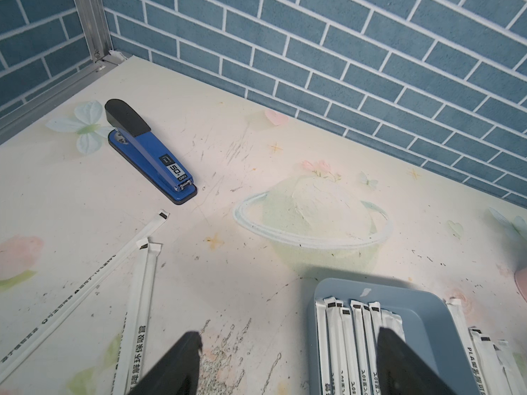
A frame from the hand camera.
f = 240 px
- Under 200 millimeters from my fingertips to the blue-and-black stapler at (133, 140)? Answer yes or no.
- no
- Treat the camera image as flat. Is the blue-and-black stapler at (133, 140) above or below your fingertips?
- above
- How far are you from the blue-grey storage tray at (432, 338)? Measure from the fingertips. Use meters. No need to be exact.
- 0.31 meters
